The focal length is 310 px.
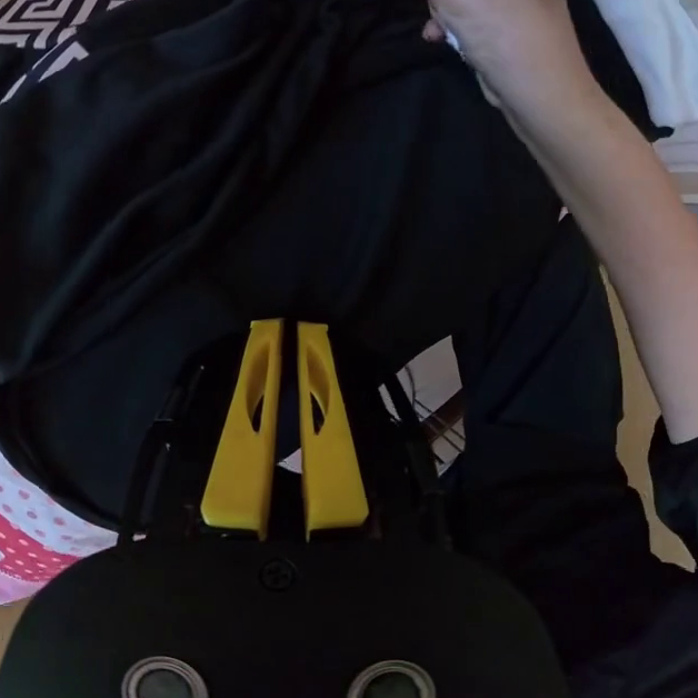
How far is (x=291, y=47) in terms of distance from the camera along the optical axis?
84 mm

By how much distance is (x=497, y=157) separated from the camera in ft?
0.45

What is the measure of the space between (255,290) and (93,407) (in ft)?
0.26

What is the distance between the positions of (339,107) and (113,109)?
87mm

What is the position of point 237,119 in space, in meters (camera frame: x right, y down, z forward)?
(-0.036, -0.080, 0.086)

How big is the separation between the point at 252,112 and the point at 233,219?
4.0 centimetres

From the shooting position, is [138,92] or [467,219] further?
[467,219]

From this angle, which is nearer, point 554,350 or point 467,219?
point 467,219

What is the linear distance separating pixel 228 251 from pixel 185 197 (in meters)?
0.03

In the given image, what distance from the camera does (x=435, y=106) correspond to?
4.46 inches

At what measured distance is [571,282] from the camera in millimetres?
281

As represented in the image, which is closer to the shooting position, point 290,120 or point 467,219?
point 290,120

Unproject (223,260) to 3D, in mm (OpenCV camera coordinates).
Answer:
(-44, -31, 102)

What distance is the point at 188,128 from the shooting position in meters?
0.08

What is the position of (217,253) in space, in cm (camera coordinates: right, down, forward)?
(-4.6, -3.4, 10.0)

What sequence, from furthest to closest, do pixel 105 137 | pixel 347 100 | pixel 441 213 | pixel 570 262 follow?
pixel 570 262
pixel 441 213
pixel 347 100
pixel 105 137

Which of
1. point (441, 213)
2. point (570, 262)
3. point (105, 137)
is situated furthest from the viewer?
point (570, 262)

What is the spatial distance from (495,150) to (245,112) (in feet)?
0.41

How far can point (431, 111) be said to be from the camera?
4.47 inches

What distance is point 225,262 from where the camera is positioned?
0.335ft

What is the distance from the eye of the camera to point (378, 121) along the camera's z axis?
0.11 metres

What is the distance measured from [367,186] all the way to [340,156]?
1.6cm

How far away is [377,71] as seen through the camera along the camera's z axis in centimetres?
10.1
